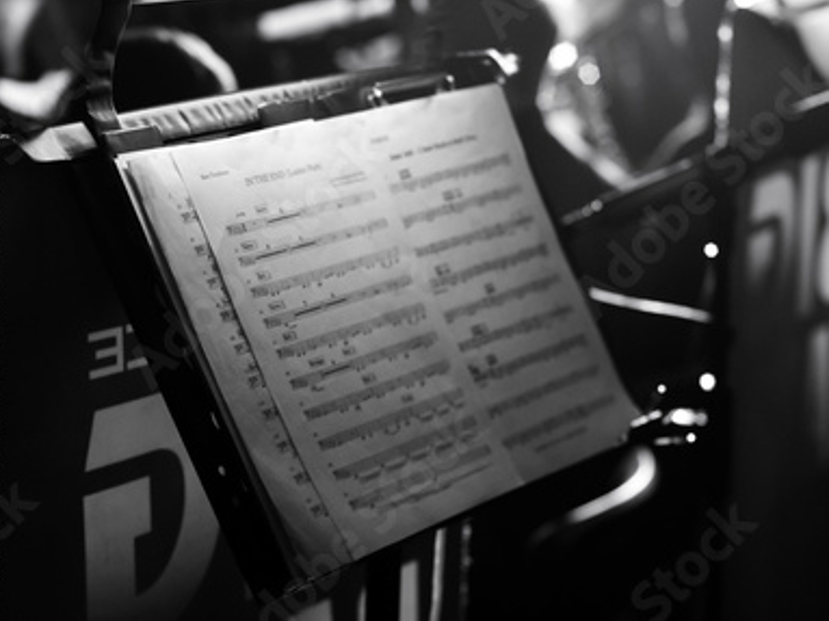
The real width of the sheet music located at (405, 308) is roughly 238 mm.
